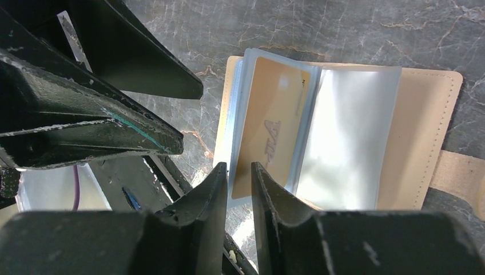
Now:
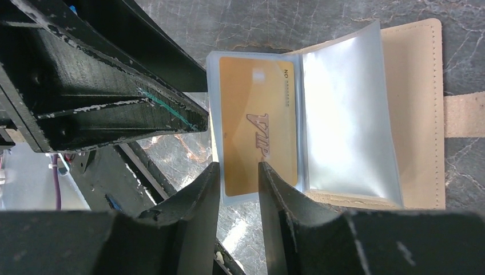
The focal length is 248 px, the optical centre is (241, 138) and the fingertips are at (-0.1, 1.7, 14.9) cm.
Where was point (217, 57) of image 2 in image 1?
[255, 56]
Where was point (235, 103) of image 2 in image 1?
[259, 107]
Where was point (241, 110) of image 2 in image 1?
[262, 115]
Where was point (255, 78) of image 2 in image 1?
[280, 84]
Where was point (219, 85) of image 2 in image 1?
[250, 86]
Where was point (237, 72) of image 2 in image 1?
[268, 75]
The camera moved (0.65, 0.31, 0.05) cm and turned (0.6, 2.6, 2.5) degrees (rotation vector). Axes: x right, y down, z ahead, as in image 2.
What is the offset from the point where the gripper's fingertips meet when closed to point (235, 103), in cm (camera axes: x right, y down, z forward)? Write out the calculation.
Match in image 1: (259, 107)
Lens distortion: small
With the camera's turn undone = (259, 107) rotated by (-0.6, -2.6, -2.5) degrees = (246, 109)
Disparity in x = 246 - 235 = 11 px
Pixels from centre = 246 - 241 = 5 px
Depth = (focal length × move right - pixels from centre × move ahead) / disparity = (248 × 0.65 - 5 × 0.05) / 11 = (161.2 - 0.25) / 11 = 160.95 / 11 = 14.6 cm
Right of the camera = (x - centre x) × depth / focal length = (235 - 241) × 14.6 / 248 = -0.4 cm
Down from the camera = (y - centre y) × depth / focal length = (103 - 138) × 14.6 / 248 = -2.1 cm
Offset = (right, down, depth) - fingertips = (-0.4, -2.1, 14.6) - (-0.1, 1.7, 14.9) = (-0.3, -3.8, -0.3) cm
Would closing now pinch that exact spot? no
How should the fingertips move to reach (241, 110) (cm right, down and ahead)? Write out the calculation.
Match in image 1: (262, 115)
Lens distortion: small
With the camera's turn undone = (262, 115) rotated by (-0.6, -2.6, -2.5) degrees = (250, 117)
Disparity in x = 250 - 241 = 9 px, too small to triangulate
Depth ≈ 13.9 cm
Right of the camera = (x - centre x) × depth / focal length = (241 - 241) × 13.9 / 248 = 0.0 cm
Down from the camera = (y - centre y) × depth / focal length = (110 - 138) × 13.9 / 248 = -1.6 cm
Offset = (right, down, depth) - fingertips = (0.0, -1.6, 13.9) - (-0.1, 1.7, 14.9) = (0.1, -3.3, -1.0) cm
Would closing now pinch that exact spot? no
